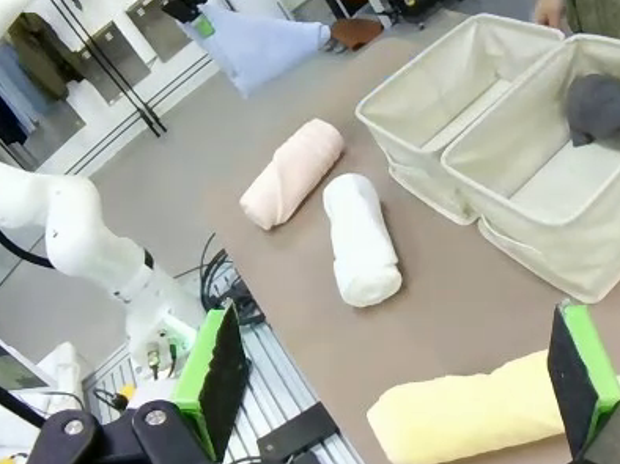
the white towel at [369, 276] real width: 8 cm
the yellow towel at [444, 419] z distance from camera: 51 cm
